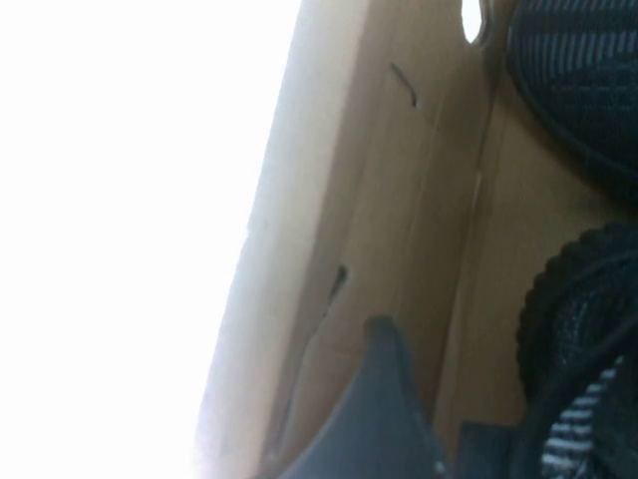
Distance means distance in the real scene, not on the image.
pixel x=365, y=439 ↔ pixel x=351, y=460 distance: 7 millimeters
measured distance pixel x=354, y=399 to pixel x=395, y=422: 8 millimeters
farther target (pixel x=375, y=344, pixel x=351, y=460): Pixel x=375, y=344
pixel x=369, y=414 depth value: 71 millimeters
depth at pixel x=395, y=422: 69 millimeters
